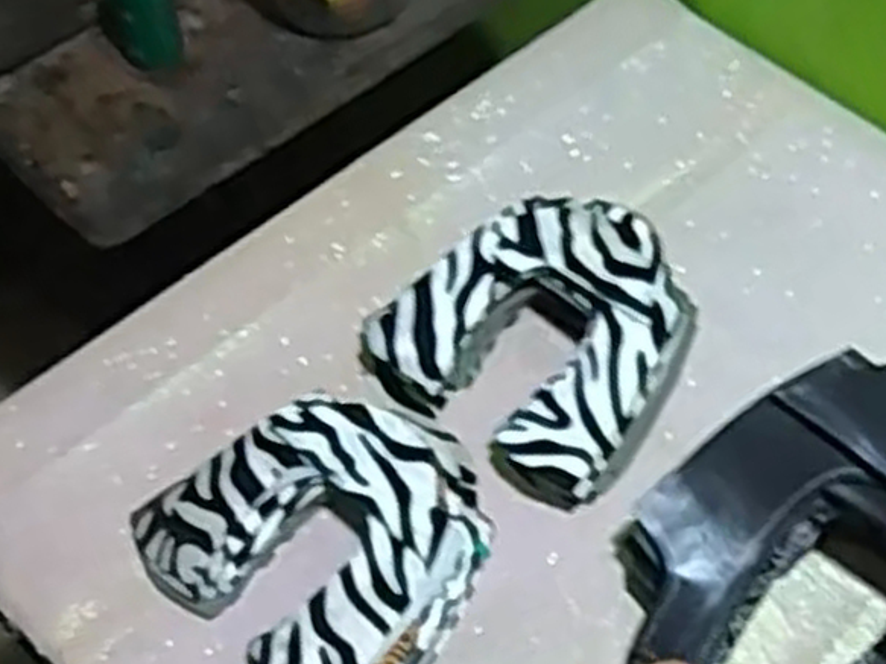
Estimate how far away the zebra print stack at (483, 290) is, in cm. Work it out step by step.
Edges: (372, 311), (617, 477)
Actual span ≈ 16.7 cm
Span in pixels = √((617 - 372)² + (477 - 311)²) = 296 px
Focal length ≈ 1200 px
Distance from the camera = focal length · actual span / span in pixels = 1200 · 16.7 / 296 = 67.7 cm
